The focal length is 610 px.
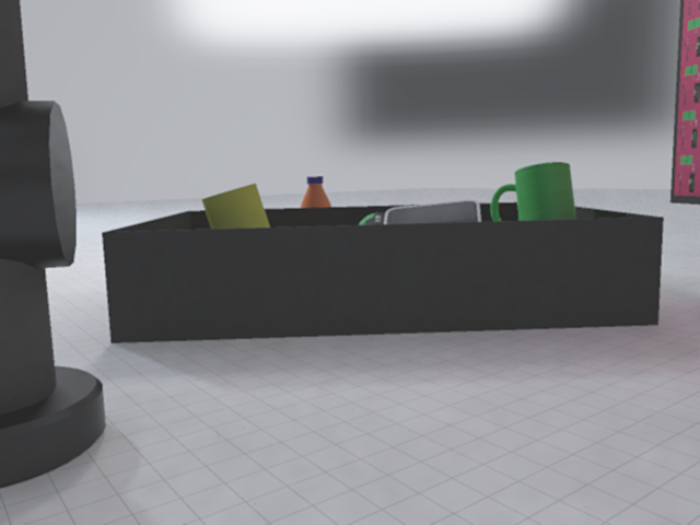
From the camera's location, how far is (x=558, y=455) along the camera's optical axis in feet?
1.22

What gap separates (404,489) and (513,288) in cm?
37.0

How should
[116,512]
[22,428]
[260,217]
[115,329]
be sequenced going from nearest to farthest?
[116,512] → [22,428] → [115,329] → [260,217]

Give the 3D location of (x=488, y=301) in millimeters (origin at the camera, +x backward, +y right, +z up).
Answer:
(-662, 151, -42)

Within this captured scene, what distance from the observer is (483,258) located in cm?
65.5

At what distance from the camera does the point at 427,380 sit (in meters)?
0.51

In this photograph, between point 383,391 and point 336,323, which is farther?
point 336,323

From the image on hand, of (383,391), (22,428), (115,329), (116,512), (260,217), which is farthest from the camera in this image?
(260,217)

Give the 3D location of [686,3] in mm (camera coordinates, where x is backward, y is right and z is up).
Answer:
(-845, 468, 360)

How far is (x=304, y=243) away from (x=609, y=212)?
0.40m

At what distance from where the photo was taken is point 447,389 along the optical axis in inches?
19.24

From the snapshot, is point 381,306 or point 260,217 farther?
point 260,217

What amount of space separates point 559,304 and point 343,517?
0.43m

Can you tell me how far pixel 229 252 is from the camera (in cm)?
64.4

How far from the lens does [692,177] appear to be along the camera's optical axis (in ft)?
2.78

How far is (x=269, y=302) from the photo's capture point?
653 mm

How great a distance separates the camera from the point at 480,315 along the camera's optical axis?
2.177 feet

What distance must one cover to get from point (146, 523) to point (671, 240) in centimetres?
145.5

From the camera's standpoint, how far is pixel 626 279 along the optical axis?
66.4 cm

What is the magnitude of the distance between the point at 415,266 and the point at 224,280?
0.671 feet

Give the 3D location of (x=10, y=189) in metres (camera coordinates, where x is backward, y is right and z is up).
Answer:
(-0.339, -0.190, 0.041)

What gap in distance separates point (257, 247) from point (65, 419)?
0.31 meters
